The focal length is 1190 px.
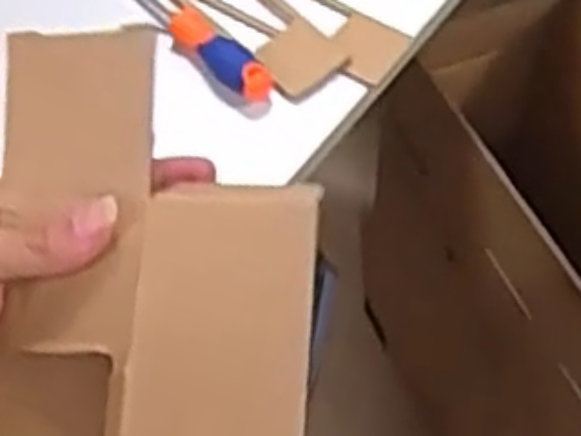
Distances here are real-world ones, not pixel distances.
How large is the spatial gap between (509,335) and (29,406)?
72.7cm

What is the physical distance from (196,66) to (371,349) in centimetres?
73.4

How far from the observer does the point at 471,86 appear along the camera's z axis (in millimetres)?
1309

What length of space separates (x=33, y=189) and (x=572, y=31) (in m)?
0.819

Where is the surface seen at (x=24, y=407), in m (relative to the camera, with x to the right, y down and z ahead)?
(-0.105, 0.075, 0.485)

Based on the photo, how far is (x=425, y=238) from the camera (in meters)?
1.239

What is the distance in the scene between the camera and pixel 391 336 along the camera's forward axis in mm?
1436

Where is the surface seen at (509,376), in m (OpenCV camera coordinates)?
(0.215, 0.156, 1.169)

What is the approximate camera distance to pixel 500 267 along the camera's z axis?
111.7 cm

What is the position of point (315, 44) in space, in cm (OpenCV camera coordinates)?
(2.0, -14.0, 95.9)

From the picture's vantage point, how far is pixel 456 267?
1.195 metres

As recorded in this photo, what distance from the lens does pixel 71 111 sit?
0.475 m

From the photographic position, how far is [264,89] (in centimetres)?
92.6

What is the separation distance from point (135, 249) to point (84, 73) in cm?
7.2

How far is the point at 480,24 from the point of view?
1242mm

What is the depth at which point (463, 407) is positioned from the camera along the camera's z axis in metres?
1.303

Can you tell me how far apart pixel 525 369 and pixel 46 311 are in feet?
2.408

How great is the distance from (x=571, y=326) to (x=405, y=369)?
0.426 meters
